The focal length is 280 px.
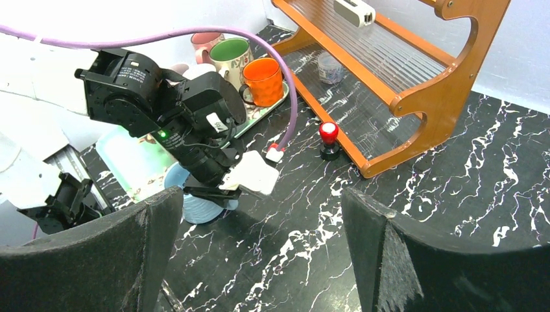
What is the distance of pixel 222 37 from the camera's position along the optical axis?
0.725 meters

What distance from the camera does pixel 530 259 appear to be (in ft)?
0.140

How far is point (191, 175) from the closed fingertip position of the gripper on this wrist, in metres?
0.302

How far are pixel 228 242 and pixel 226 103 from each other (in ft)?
0.904

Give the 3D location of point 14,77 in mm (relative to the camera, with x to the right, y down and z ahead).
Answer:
(-252, -79, 269)

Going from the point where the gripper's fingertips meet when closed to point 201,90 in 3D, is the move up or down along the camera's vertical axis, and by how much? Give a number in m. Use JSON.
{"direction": "up", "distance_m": 0.094}

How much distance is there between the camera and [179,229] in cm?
53.0

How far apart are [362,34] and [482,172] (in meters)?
0.332

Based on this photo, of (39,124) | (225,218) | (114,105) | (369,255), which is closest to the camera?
(369,255)

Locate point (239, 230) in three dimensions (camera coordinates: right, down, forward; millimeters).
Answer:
(-65, 128, 507)

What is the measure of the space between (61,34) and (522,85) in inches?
38.36

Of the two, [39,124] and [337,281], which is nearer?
[337,281]

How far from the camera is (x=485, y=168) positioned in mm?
489

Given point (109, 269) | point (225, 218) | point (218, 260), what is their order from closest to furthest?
1. point (109, 269)
2. point (218, 260)
3. point (225, 218)

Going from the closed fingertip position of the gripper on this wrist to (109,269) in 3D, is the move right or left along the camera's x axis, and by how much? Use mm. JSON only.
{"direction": "left", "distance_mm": 42}

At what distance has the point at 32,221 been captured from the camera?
612 millimetres

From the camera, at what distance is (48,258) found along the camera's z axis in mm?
61

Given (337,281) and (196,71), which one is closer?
(337,281)

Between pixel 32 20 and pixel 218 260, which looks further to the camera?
pixel 32 20

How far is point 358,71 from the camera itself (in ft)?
1.532

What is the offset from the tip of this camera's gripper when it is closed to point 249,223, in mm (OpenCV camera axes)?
(-40, 99, 362)

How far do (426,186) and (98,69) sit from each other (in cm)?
51.1

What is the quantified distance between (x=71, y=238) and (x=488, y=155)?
2.012ft

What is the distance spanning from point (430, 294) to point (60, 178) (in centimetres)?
57.3

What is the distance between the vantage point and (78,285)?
0.070 m

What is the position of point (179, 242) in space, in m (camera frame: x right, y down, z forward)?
(-0.176, 0.152, 0.515)

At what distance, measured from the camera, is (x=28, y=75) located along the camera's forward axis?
10.64 inches
